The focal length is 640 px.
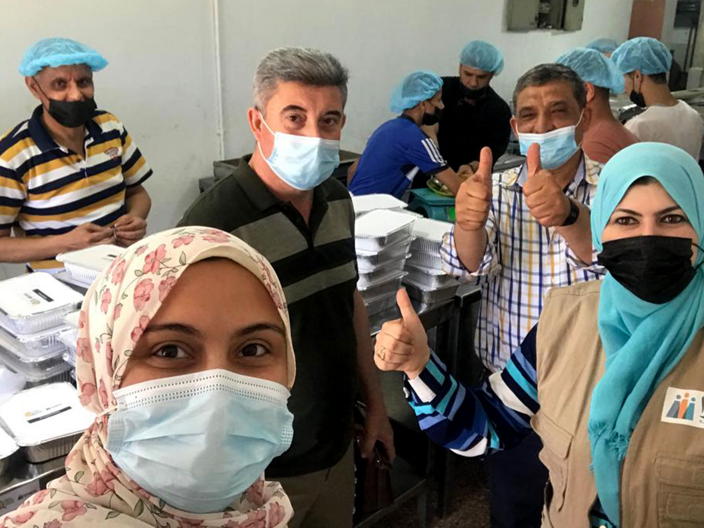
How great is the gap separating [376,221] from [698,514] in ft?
4.27

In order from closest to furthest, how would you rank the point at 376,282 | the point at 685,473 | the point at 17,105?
1. the point at 685,473
2. the point at 376,282
3. the point at 17,105

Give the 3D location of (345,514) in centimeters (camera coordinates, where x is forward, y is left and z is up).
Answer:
(175, 2, -68)

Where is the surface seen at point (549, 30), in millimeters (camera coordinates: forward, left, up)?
(5764, -1780, 2101)

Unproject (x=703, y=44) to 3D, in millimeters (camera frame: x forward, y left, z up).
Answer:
(6796, -3738, 2343)

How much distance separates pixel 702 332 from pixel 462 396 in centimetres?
47

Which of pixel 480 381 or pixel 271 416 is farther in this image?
pixel 480 381

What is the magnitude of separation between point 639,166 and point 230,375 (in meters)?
0.87

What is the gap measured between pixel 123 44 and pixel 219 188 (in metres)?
2.05

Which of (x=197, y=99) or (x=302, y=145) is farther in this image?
(x=197, y=99)

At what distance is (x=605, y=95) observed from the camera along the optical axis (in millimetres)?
2827

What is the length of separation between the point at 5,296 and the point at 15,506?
2.05 feet

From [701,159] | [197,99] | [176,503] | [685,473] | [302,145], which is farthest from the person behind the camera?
[701,159]

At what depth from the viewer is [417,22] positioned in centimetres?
456

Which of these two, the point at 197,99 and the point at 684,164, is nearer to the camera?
the point at 684,164

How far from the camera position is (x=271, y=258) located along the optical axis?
1.45m

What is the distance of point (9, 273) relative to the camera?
3.06 meters

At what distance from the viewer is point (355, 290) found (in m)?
1.71

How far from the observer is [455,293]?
7.38 feet

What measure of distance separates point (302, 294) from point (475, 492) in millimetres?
1597

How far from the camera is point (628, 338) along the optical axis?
1224 mm

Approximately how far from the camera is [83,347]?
86 cm

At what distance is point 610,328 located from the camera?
1.23 m
